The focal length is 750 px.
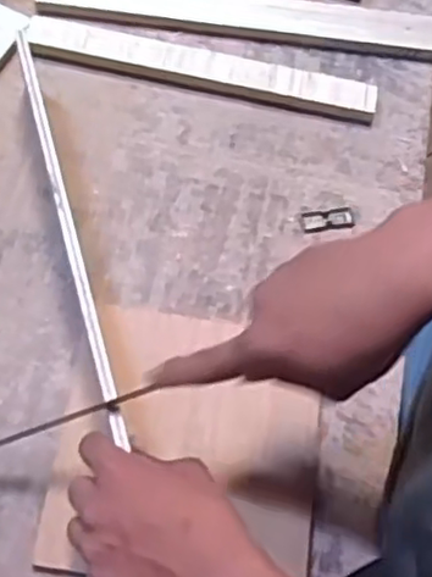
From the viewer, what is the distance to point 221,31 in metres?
0.689

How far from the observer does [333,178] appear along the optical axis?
65.7 cm

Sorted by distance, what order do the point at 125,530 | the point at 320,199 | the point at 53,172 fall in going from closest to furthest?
the point at 125,530, the point at 53,172, the point at 320,199

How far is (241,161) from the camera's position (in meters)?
0.655

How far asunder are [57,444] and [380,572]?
25.0cm

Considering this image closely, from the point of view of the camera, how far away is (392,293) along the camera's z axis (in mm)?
375

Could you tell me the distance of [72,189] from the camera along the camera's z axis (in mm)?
633

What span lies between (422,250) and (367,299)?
36 mm

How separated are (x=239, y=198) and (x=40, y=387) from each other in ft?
0.741

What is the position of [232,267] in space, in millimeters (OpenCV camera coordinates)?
(13, -18, 621)

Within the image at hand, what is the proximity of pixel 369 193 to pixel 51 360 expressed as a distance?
30.3 centimetres

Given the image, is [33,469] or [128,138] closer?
[33,469]

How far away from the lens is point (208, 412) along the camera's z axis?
566 mm

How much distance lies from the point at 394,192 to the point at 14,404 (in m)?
0.362

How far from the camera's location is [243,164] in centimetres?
65.4

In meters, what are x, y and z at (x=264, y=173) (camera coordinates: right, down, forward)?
(0.042, -0.101, 0.652)

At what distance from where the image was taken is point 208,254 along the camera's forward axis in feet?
2.051

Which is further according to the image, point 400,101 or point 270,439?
point 400,101

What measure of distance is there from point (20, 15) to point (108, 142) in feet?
0.509

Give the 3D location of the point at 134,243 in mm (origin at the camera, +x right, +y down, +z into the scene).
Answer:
(-67, -38, 621)

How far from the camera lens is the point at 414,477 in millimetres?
460

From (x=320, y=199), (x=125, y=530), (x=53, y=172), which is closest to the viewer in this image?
(x=125, y=530)
